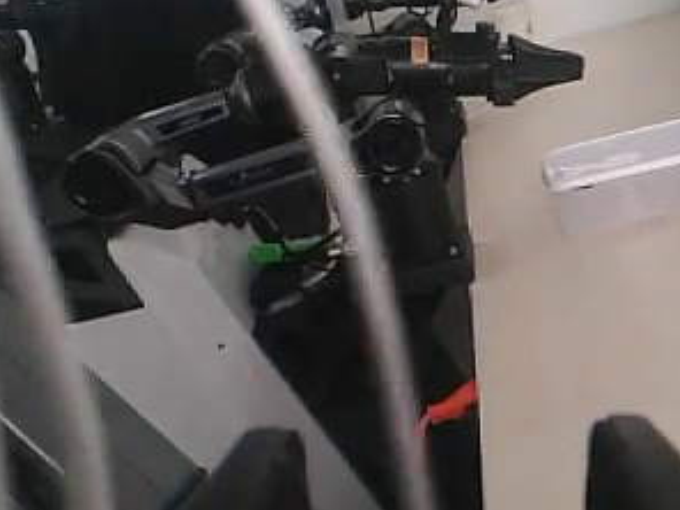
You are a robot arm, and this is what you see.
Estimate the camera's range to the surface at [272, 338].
Depth: 137.2 centimetres.

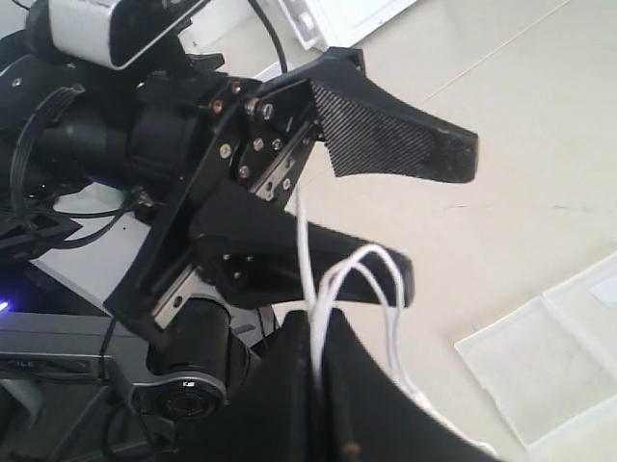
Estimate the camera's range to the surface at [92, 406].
Depth: 173.2 centimetres.

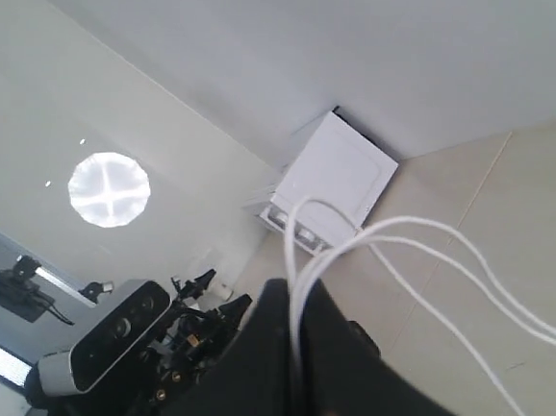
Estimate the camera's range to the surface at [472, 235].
Depth: 85.2 centimetres.

